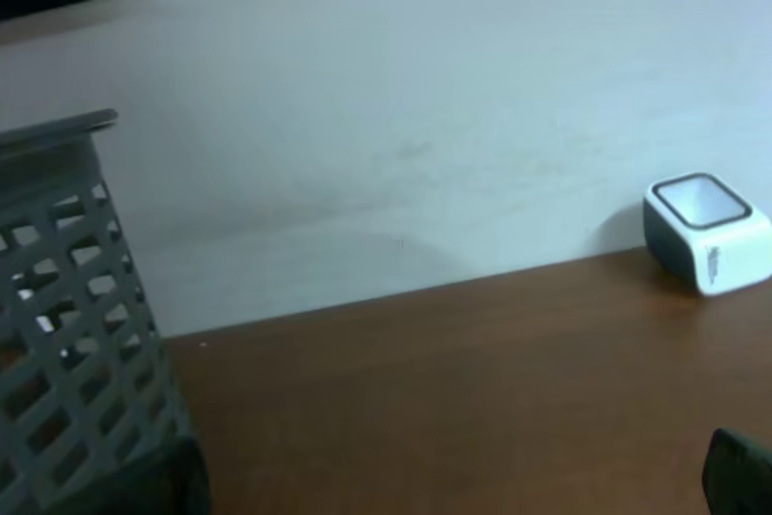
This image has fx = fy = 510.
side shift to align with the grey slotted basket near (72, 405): 21.7 cm to the left
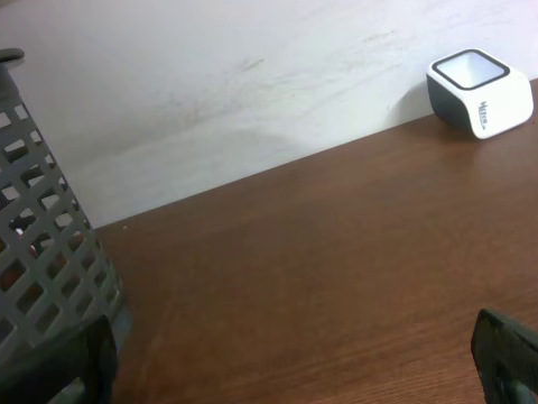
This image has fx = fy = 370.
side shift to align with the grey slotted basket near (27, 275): 21.3 cm to the left
